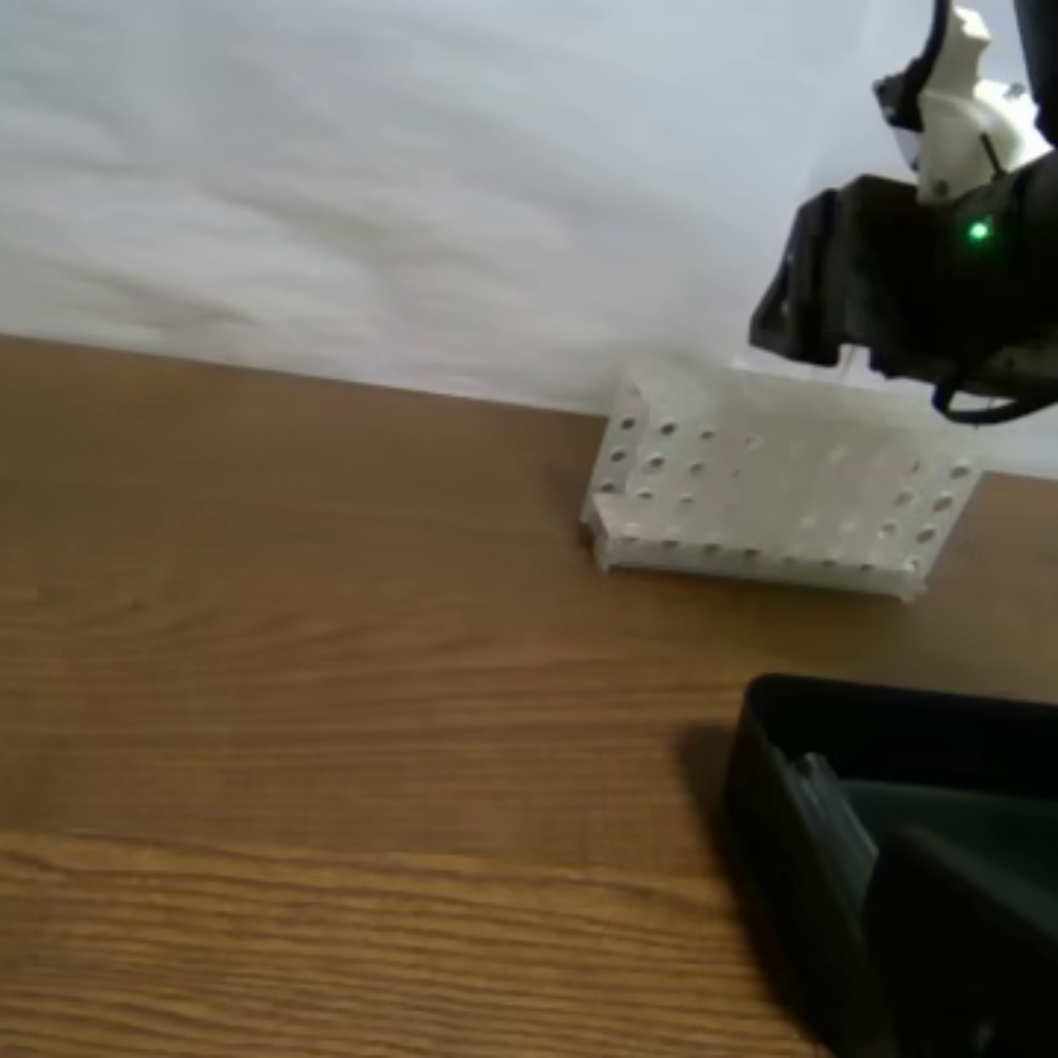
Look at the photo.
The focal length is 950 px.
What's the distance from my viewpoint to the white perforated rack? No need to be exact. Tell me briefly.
It's about 46 centimeters away.
